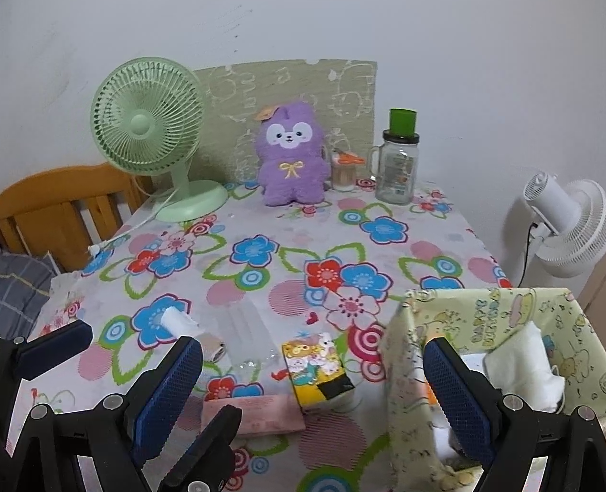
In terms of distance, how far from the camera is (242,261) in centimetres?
43.2

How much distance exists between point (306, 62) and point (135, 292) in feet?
1.805

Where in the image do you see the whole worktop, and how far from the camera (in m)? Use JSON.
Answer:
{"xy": [266, 481], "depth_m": 0.183}

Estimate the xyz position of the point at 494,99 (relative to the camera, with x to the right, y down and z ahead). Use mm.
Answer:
(468, -371, 549)

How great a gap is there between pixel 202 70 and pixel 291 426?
0.677m

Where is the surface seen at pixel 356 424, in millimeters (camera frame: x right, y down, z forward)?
(47, 159, 225)

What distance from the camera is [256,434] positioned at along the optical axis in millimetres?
217

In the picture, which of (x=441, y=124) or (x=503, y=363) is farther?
(x=441, y=124)

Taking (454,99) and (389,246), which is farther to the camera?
(454,99)

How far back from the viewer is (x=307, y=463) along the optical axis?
0.197 m

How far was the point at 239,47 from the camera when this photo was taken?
0.521 metres

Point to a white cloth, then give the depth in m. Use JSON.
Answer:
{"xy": [525, 367], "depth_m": 0.180}

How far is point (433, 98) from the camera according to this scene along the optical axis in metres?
0.571

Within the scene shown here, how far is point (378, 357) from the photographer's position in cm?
28.5

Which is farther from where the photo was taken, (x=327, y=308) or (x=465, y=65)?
(x=465, y=65)

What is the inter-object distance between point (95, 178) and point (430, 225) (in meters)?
0.820

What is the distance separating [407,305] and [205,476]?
18.3cm

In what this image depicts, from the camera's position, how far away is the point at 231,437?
99 mm

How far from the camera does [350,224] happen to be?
507 millimetres
